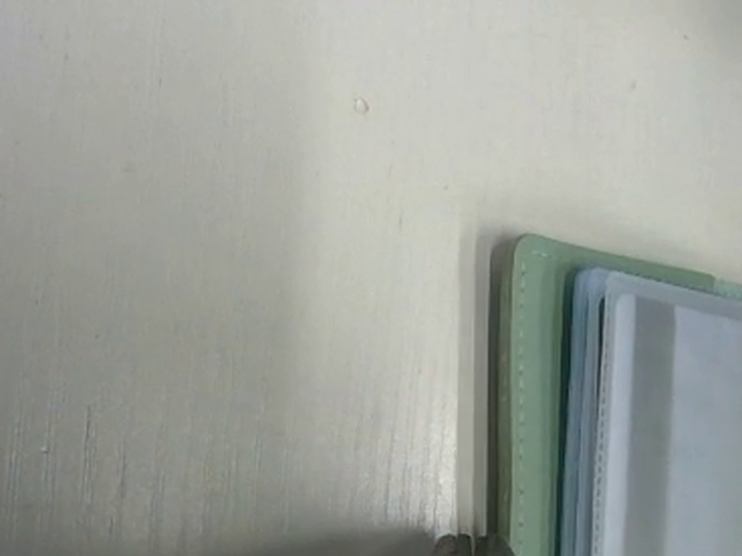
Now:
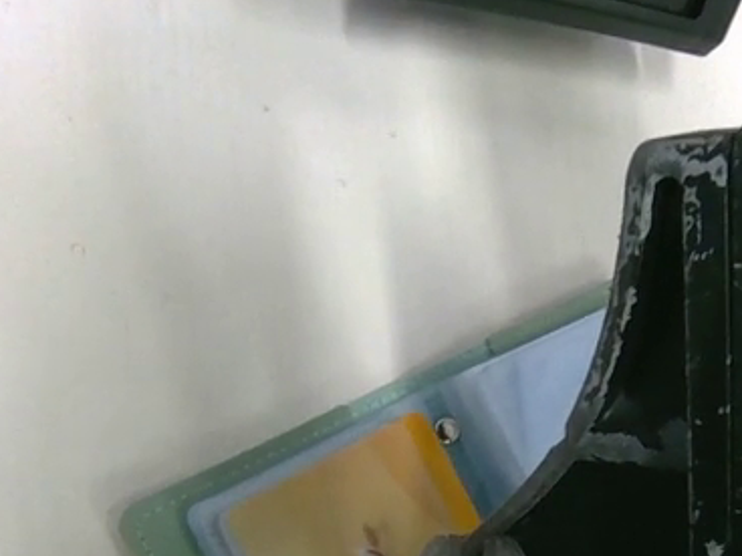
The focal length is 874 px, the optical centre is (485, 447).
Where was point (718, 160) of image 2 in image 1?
moved
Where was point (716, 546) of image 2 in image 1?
moved
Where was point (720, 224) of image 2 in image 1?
moved
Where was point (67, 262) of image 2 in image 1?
[348, 122]
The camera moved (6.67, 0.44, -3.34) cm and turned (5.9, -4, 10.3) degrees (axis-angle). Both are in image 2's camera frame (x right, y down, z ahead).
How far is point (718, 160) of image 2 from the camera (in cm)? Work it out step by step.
Same point in image 1: it moved, so can't triangulate
Estimated depth ≈ 9.3 cm
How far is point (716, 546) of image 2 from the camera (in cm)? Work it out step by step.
Same point in image 1: it moved, so can't triangulate
Estimated depth ≈ 10.9 cm
